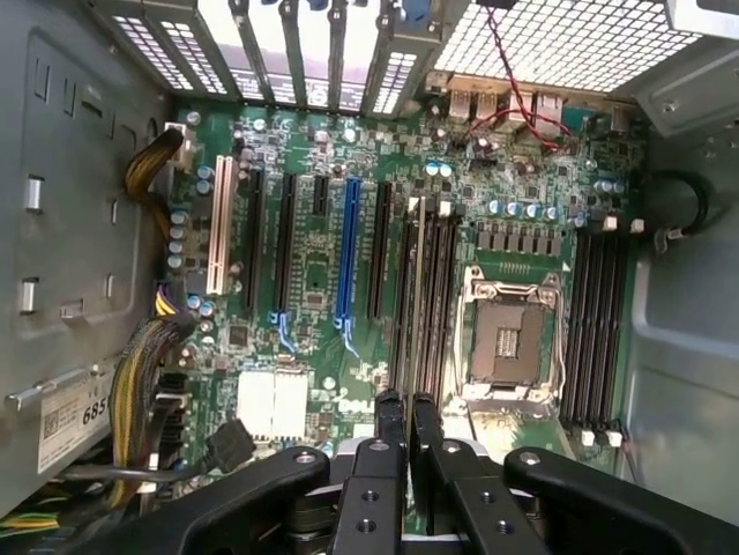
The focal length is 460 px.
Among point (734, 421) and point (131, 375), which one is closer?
point (131, 375)

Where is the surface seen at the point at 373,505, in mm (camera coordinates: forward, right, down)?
(83, 1, 41)

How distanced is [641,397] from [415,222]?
19.8 centimetres

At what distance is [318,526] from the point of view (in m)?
0.099

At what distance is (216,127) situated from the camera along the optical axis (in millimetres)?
291

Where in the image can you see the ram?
(415,289)

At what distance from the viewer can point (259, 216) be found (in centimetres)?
28.7

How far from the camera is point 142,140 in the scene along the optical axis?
257 mm

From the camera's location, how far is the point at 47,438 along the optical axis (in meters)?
0.193

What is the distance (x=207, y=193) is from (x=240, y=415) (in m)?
0.143

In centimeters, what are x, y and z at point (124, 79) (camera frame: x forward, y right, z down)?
(22.9, -12.4, -10.3)

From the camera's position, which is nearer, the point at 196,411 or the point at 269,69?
the point at 269,69

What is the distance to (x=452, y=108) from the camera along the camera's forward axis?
29.0 centimetres

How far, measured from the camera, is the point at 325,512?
0.327 ft

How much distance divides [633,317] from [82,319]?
0.344 metres

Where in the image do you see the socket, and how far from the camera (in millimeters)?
[508, 337], 315 millimeters

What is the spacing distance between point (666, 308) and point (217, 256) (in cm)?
29.3

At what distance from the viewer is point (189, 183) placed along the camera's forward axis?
0.291 metres

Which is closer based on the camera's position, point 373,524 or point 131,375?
point 373,524
